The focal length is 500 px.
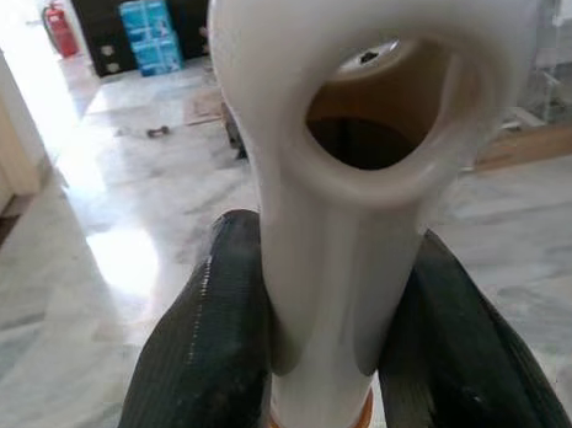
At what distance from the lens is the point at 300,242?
0.204 feet

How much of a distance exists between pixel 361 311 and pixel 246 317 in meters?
0.016

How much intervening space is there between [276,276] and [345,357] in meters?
0.019

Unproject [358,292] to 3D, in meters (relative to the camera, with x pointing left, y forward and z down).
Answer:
(-0.010, 0.066, 0.010)

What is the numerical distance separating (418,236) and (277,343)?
3.0 cm

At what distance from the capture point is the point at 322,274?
6.4 cm

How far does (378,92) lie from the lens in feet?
0.208

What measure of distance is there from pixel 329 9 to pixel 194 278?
0.046m

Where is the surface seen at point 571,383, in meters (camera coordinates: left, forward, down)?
(-0.540, 0.951, 0.320)

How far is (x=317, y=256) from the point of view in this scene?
0.062m

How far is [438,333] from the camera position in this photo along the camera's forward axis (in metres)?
0.066

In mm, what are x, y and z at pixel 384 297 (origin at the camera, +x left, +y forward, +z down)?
(-13, 68, 11)

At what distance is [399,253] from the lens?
0.063 meters

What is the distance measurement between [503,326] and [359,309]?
1.9 centimetres

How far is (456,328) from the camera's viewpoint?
6.6 centimetres

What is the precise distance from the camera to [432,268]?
0.247ft

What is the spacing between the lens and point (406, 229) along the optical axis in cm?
6.0
